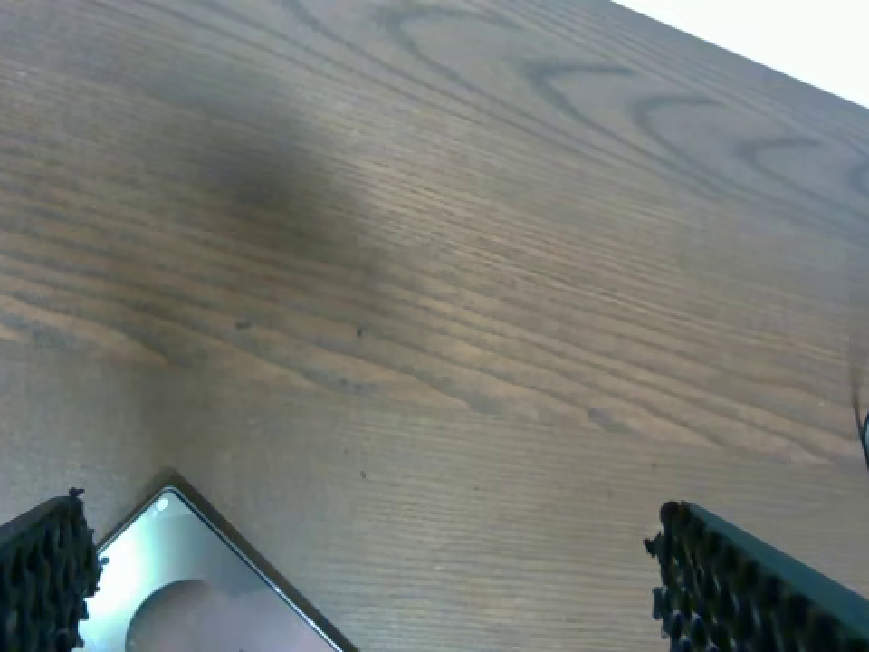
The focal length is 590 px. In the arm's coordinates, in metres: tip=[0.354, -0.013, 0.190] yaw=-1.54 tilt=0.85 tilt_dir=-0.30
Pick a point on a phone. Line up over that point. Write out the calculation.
Phone: pixel (194, 596)
Where the gripper would land: (236, 530)
Gap right in the image ≈ -0.016 m
Gap up in the image ≈ -0.029 m
Image right, in the arm's axes = (cos(yaw), sin(yaw)) = (cos(-1.54), sin(-1.54)) = (0.031, -1.000)
Image up, in the arm's axes = (-sin(yaw), cos(yaw)) = (1.000, 0.031)
Move = gap right * image right + gap up * image up = -0.016 * (0.031, -1.000) + (-0.029) * (1.000, 0.031) = (-0.029, 0.015) m
Goal = tip + move = (0.354, -0.013) + (-0.029, 0.015) = (0.325, 0.002) m
Length of the move = sqrt((-0.029)^2 + 0.015^2) = 0.033 m
Already lined up (within 0.02 m)? 0.033 >= 0.02, so no
